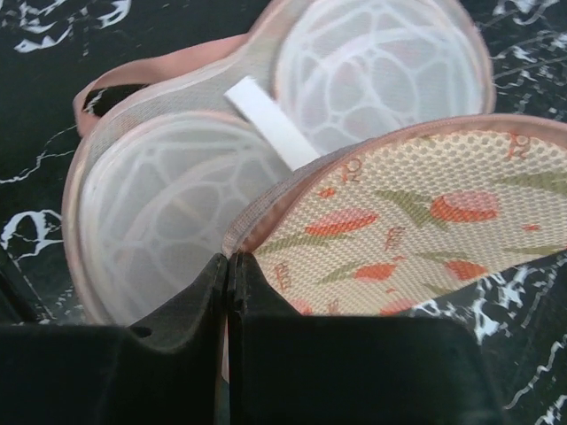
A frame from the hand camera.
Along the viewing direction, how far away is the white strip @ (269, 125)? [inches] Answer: Approximately 9.9 inches.
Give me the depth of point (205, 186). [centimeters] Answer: Approximately 24.3 centimeters.
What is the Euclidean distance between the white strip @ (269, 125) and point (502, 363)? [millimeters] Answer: Approximately 250 millimeters.
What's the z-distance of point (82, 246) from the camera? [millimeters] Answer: Approximately 220 millimeters.
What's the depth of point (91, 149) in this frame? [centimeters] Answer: Approximately 22.4 centimeters.
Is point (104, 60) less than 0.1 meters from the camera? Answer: No.
